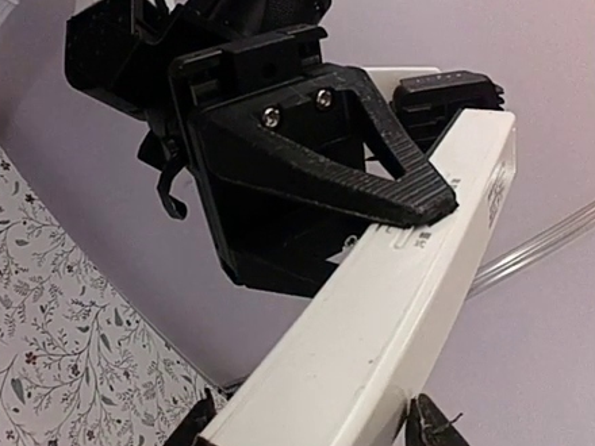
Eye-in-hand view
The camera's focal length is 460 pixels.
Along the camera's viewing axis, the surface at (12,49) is 0.566 m out.
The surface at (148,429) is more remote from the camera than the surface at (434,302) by 0.537 m.
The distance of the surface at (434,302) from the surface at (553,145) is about 0.753 m.
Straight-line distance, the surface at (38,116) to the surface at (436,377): 0.775 m.
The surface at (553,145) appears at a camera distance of 0.705 m.
